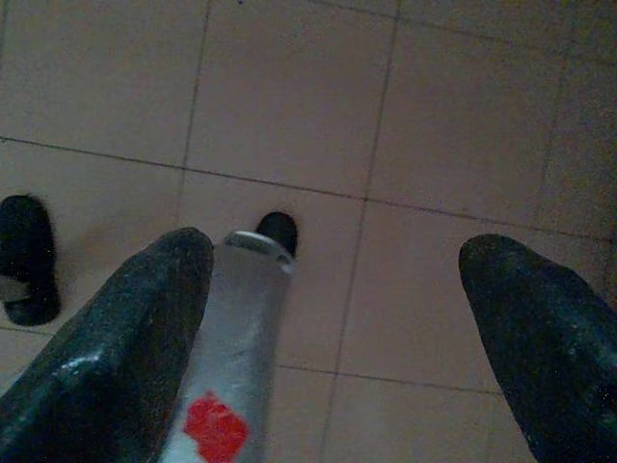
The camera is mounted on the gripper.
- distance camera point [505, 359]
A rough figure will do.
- 8 cm
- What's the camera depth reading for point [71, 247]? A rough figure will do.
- 60 cm
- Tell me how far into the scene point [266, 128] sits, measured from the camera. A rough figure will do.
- 61 cm
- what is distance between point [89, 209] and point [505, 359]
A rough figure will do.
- 65 cm
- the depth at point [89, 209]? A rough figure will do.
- 60 cm
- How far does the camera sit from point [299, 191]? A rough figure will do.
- 63 cm
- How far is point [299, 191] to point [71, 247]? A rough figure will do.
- 37 cm
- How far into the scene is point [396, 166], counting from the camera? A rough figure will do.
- 63 cm
